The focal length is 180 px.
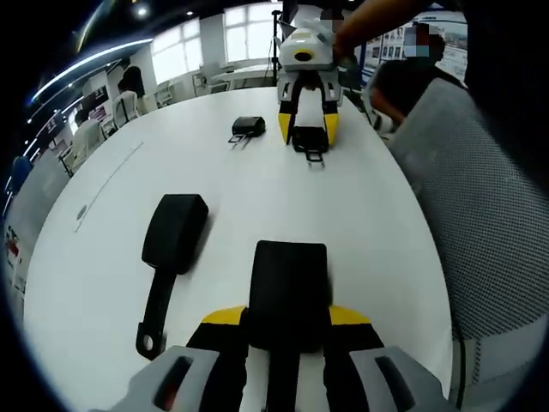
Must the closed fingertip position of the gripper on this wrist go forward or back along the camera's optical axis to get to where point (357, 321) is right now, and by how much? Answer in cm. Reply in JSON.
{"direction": "back", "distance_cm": 3.7}

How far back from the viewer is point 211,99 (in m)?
0.509

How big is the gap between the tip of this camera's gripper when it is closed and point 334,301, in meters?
0.036

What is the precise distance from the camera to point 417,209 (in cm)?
17.7

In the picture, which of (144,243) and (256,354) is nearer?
(256,354)

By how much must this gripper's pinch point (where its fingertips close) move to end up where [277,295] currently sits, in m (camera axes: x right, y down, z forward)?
(-0.007, -0.015, -0.018)

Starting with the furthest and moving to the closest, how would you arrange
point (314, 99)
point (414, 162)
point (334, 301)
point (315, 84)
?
point (314, 99) > point (315, 84) > point (414, 162) > point (334, 301)

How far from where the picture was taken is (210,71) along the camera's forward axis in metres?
1.674

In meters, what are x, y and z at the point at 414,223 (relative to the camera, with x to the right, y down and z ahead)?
(0.147, 0.005, 0.165)

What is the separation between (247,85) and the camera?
1.989 m

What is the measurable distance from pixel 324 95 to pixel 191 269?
0.281m

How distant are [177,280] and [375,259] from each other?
17.6 cm

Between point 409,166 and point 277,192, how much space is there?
0.210 m

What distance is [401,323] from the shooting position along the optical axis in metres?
0.105

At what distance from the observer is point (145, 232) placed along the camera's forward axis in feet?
0.545

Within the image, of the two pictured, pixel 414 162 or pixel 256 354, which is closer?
pixel 256 354

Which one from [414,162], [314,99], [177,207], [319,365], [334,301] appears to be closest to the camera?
[319,365]

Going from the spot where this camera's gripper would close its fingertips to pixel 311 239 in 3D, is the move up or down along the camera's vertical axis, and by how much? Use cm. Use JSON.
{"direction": "up", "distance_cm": 4.1}

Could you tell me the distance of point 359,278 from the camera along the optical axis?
0.439 ft

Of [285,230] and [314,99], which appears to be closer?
[285,230]

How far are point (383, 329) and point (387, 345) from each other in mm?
15

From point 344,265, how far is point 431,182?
175 millimetres

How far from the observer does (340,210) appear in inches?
6.99

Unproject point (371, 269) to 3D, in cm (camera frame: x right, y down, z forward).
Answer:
(7.5, 4.3, 13.7)

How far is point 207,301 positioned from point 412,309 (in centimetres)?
17.0

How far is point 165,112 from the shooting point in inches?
20.00

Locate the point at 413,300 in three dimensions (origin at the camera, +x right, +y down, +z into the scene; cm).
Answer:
(11.3, 7.0, 11.5)
